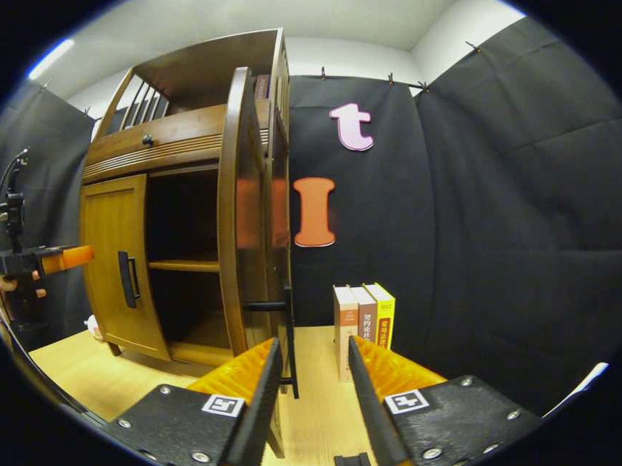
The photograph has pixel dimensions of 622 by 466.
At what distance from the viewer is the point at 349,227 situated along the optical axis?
100.2 centimetres

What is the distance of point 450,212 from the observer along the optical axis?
90.0 centimetres

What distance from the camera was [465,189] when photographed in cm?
80.2

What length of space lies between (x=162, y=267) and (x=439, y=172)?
3.838ft

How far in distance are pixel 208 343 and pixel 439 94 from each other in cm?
160.8

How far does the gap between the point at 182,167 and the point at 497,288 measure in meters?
1.046

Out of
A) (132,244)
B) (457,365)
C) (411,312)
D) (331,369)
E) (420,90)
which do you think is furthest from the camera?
(420,90)

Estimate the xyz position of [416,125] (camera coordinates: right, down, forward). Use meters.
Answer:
(0.564, -0.648, 1.016)

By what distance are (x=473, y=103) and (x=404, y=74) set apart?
1447mm

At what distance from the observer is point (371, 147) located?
1015 mm

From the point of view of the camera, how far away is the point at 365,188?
1007 millimetres

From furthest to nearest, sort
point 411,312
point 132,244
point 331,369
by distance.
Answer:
point 411,312 > point 331,369 > point 132,244

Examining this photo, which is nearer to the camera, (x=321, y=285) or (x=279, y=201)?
(x=279, y=201)

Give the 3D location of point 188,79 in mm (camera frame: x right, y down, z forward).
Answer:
(-553, -778, 708)

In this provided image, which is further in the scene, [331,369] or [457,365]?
[457,365]

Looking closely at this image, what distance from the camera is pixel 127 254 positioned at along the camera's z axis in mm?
400

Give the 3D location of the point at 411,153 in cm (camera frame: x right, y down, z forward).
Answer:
(49.9, -44.8, 100.7)

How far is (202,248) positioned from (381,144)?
0.958 meters

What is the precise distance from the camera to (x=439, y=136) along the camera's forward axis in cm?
94.1

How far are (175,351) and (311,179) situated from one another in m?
0.910

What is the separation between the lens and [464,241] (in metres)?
0.812

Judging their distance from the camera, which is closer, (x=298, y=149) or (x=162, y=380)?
(x=162, y=380)

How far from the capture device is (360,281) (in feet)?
3.256
